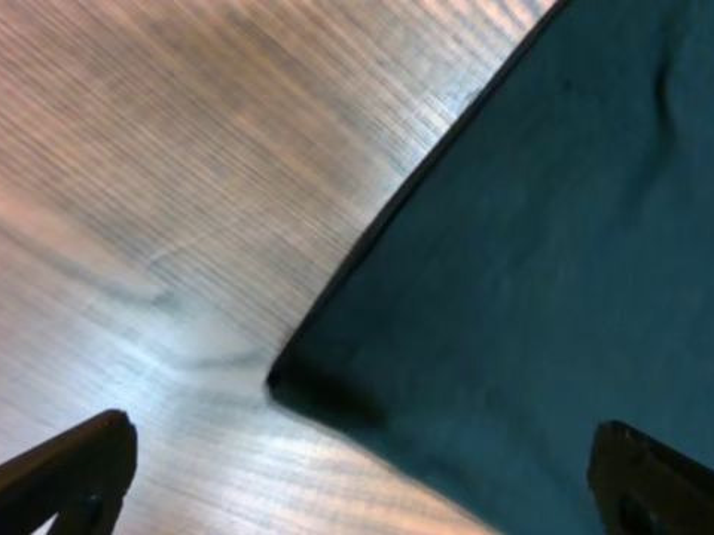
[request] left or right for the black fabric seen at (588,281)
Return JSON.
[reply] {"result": "right"}
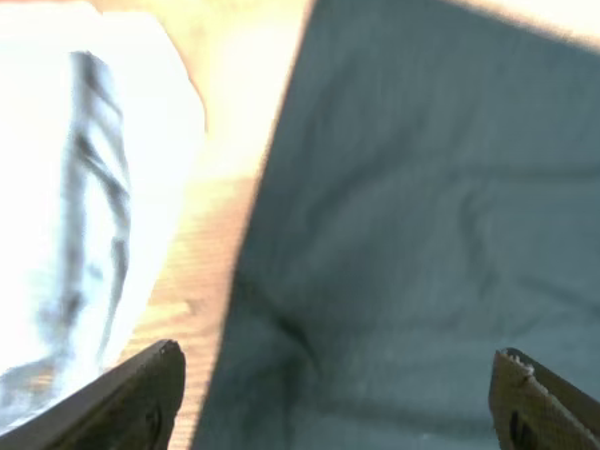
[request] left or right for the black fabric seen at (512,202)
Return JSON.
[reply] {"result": "right"}
